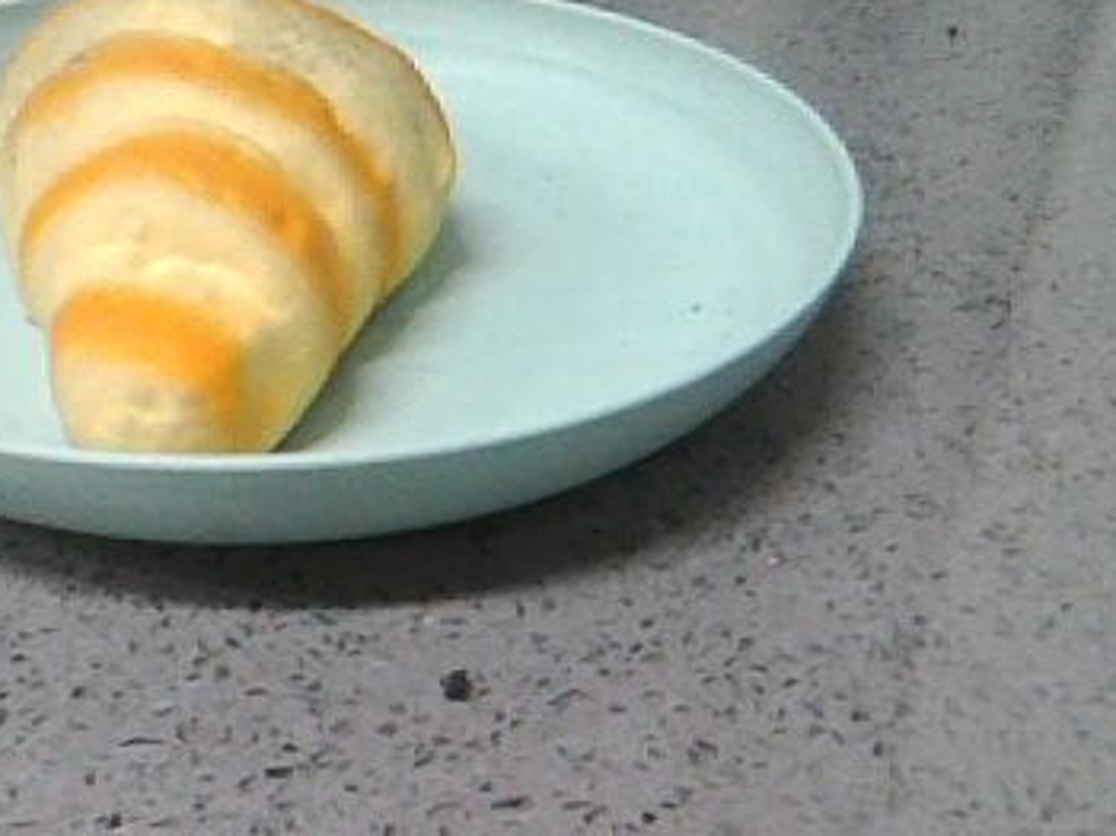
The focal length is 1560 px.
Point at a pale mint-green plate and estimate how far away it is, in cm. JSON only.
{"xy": [652, 231], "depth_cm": 30.6}
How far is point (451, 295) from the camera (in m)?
0.288
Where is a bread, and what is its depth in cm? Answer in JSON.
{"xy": [218, 161], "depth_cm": 24.4}
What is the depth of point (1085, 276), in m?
0.299
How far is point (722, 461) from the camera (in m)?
0.248
